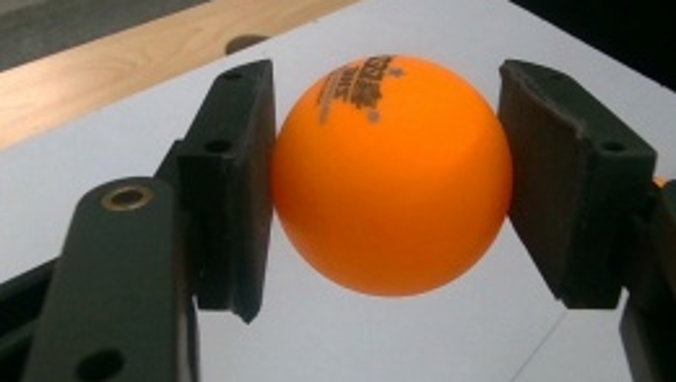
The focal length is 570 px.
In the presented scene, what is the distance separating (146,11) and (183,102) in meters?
1.41

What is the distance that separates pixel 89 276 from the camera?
0.206 ft

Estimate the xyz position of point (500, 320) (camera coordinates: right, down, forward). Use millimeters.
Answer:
(90, 71, 313)

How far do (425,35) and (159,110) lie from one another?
0.811 ft

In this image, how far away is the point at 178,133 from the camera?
0.37m

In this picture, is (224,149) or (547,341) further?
(547,341)

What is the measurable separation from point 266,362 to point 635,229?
8.95 inches

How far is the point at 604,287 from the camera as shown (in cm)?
8.8

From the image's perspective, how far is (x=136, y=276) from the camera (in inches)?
2.49

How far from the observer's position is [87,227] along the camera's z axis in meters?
0.07

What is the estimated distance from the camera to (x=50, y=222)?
315 mm

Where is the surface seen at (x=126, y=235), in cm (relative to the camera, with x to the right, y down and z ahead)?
(-2.6, 0.5, 6.9)

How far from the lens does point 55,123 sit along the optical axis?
1.305 ft

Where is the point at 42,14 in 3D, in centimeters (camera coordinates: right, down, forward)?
(-83.1, -49.9, 157.2)

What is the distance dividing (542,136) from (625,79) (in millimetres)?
474

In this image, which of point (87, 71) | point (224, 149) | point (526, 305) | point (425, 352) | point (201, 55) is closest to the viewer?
point (224, 149)

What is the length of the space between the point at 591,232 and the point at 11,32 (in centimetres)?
173.7

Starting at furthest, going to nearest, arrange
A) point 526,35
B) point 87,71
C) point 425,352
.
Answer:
point 526,35, point 87,71, point 425,352

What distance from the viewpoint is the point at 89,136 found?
36.3cm

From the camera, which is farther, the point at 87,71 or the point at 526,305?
the point at 87,71

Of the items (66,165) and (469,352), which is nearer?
(469,352)

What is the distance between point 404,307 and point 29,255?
0.20 metres

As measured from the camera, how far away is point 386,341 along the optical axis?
0.971ft
